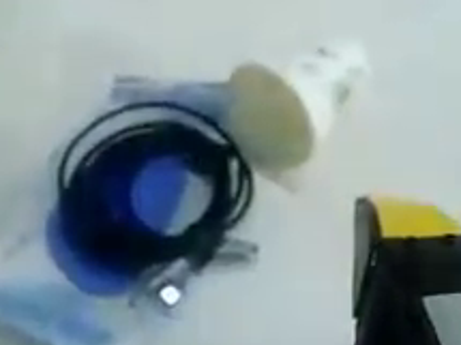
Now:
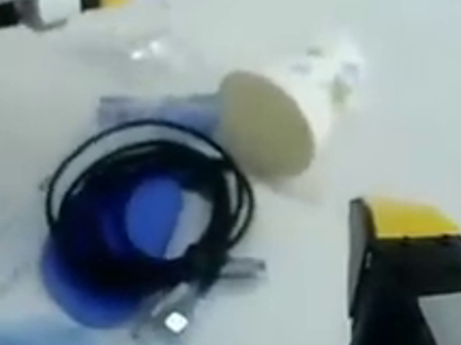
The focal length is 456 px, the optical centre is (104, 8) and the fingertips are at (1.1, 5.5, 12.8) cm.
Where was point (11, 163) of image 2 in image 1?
[25, 133]
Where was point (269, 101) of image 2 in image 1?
[275, 95]
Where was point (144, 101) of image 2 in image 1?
[157, 84]
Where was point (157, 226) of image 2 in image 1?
[161, 203]
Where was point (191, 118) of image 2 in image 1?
[201, 104]
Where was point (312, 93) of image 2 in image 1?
[317, 92]
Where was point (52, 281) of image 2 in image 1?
[57, 248]
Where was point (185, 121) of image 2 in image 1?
[195, 105]
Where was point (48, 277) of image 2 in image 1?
[53, 244]
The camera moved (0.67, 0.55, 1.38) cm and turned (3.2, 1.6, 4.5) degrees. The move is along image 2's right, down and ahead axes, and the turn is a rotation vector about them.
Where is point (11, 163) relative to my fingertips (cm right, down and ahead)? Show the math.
Match in image 1: (25, 133)
Lens distortion: too large to triangulate
Depth by eye ≈ 32.9 cm
Right of the camera ≈ -7.1 cm
Down from the camera ≈ 11.9 cm
Offset = (right, down, depth) - fingertips = (-7.1, 11.9, 32.9) - (1.1, 5.5, 12.8) = (-8.2, 6.4, 20.1) cm
Would the fingertips close on that exact spot? no
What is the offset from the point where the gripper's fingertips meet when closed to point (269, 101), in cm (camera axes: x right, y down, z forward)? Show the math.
Match in image 1: (275, 95)
Lens distortion: too large to triangulate
Depth by eye ≈ 22.7 cm
Right of the camera ≈ 8.7 cm
Down from the camera ≈ 4.9 cm
Offset = (right, down, depth) - fingertips = (8.7, 4.9, 22.7) - (1.1, 5.5, 12.8) = (7.6, -0.6, 9.9) cm
Would the fingertips close on that exact spot? no
